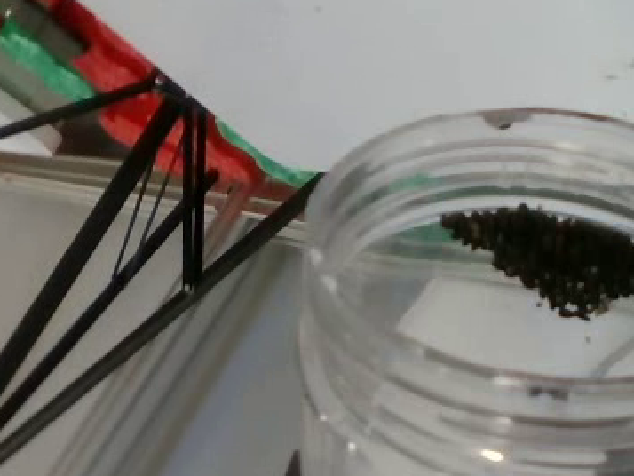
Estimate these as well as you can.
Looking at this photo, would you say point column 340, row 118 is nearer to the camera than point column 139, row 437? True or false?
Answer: true
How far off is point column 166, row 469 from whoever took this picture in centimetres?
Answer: 110.3 centimetres
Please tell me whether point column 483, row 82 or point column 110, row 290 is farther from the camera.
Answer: point column 110, row 290
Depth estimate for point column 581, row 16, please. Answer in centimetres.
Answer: 44.6 centimetres
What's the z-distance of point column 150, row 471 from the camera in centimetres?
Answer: 111.3 centimetres
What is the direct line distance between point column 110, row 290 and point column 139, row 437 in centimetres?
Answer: 17.6 centimetres
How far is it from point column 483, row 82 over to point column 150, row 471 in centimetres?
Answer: 70.6 centimetres
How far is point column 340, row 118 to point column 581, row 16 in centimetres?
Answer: 25.7 centimetres
